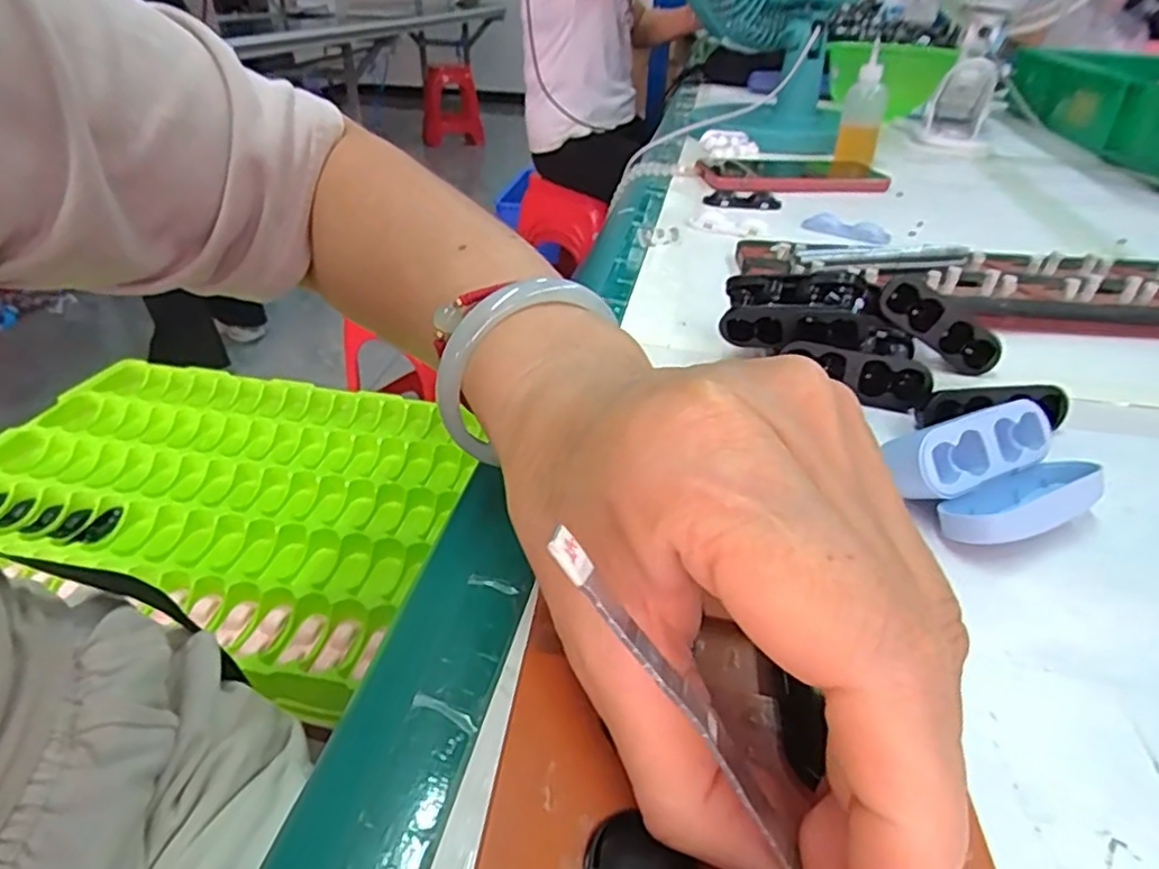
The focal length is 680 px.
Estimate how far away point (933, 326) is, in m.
0.307
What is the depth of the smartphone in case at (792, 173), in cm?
59.9
